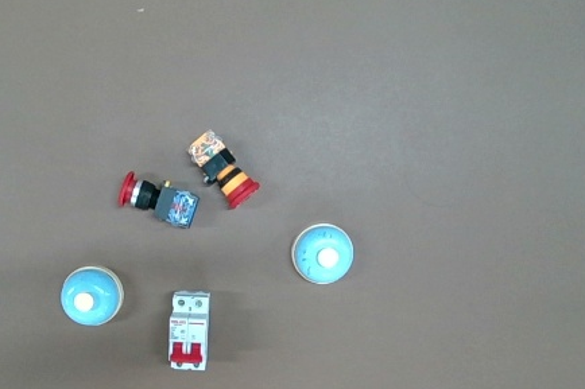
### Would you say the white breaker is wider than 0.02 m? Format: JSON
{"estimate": true}

